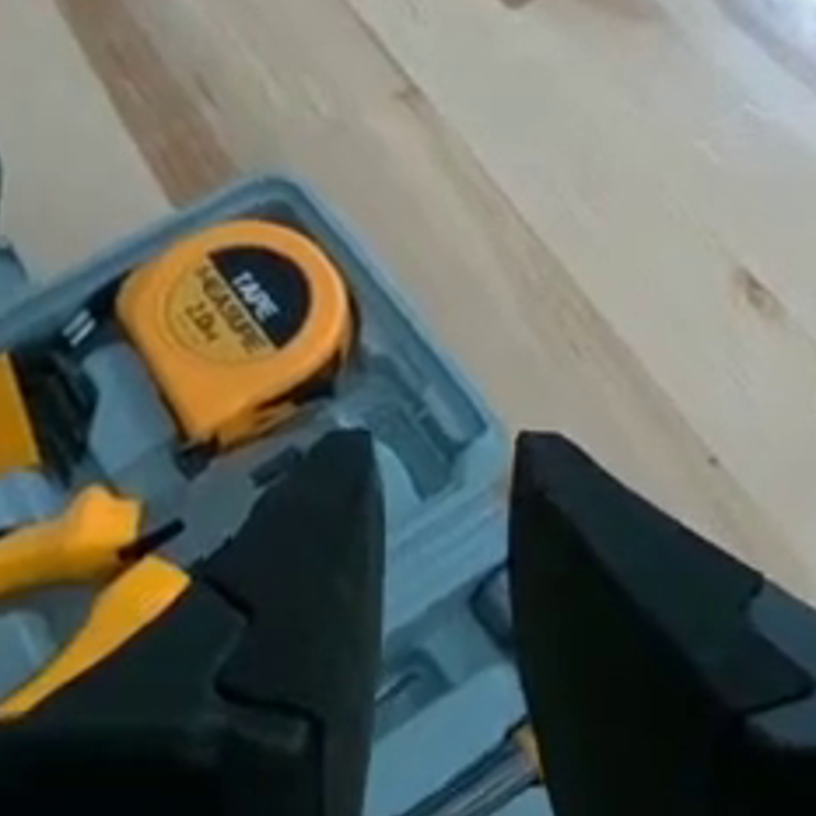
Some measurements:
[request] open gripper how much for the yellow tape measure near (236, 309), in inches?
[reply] Around 2in.
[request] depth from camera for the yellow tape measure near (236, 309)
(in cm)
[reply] Around 31cm.
